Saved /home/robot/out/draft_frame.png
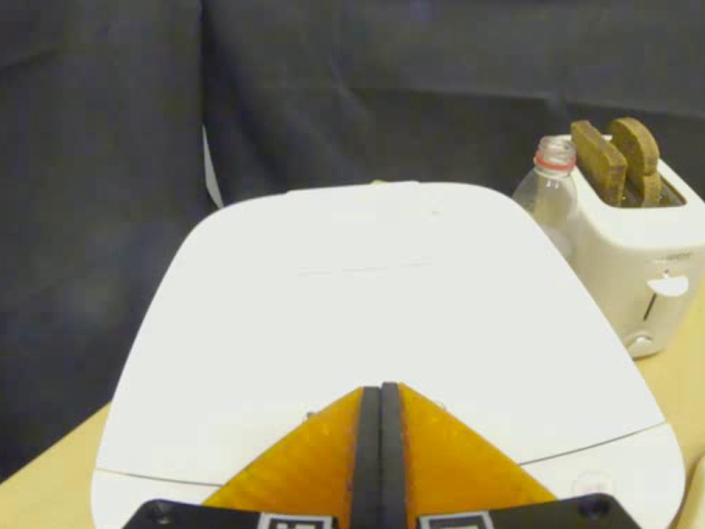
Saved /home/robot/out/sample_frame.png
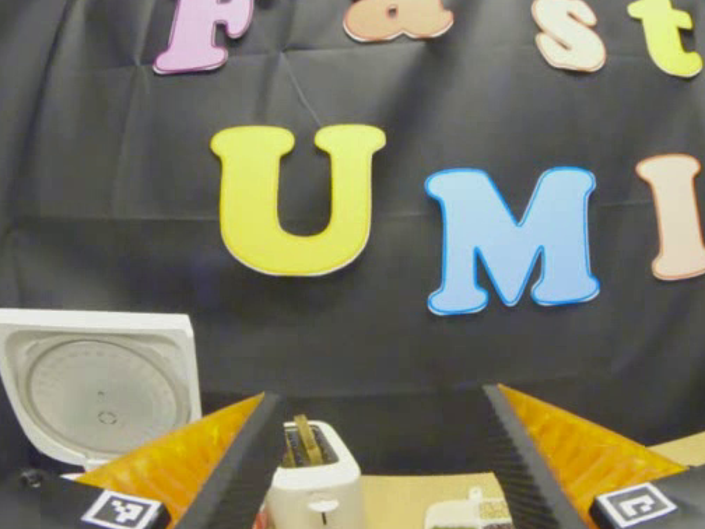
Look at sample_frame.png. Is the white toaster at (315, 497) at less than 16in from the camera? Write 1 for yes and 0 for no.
0
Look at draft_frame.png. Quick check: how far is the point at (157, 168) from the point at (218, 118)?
Roughly 8.0in in a straight line.
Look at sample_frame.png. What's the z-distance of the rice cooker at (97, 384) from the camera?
Around 19.9in.
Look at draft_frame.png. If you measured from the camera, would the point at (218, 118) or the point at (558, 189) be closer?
Looks like the point at (558, 189).
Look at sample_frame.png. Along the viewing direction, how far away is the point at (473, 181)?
The depth is 35.7in.
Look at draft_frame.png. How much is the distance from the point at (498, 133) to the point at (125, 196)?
About 27.5in apart.
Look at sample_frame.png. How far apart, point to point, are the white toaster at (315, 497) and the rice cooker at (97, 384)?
Somewhere around 13.6in.
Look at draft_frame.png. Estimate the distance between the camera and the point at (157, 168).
31.6in, roughly.
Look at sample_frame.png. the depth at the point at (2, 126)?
Around 32.0in.
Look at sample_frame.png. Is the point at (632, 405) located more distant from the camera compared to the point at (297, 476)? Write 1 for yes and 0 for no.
1
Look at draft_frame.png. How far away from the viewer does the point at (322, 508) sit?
Close to 3.6in.
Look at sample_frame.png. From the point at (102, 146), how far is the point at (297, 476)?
35.8in or so.
